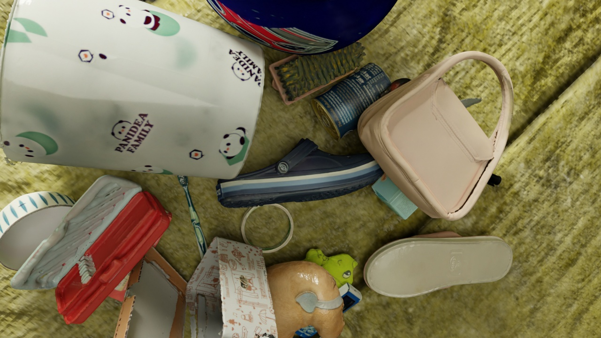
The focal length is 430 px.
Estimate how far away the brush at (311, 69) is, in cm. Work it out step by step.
Edge pixels: (273, 87), (361, 43)
Actual size parallel to the image plane ≈ 14.6 cm
Apparent size = √((361 - 273)² + (87 - 43)²) = 98 px
Depth = focal length · actual size / apparent size = 430 · 14.6 / 98 = 64.1 cm
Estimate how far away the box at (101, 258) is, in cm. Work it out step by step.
Edge pixels: (158, 200), (58, 310)
Actual size parallel to the image plane ≈ 20.0 cm
Apparent size = √((158 - 58)² + (310 - 200)²) = 149 px
Depth = focal length · actual size / apparent size = 430 · 20.0 / 149 = 57.7 cm
